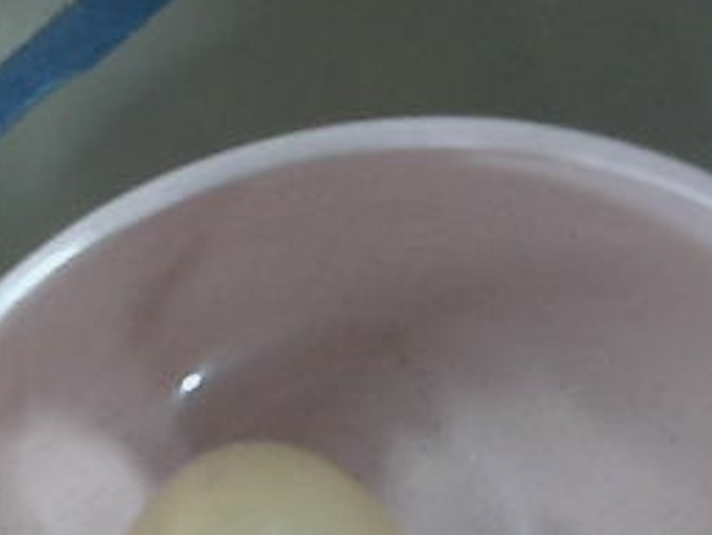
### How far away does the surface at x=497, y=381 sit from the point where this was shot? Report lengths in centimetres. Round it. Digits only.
21

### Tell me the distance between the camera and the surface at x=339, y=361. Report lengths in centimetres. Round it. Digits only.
21

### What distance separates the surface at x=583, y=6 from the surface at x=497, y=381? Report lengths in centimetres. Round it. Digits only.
6

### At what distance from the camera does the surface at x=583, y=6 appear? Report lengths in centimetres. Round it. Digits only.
21

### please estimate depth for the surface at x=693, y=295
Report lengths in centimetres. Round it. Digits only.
18

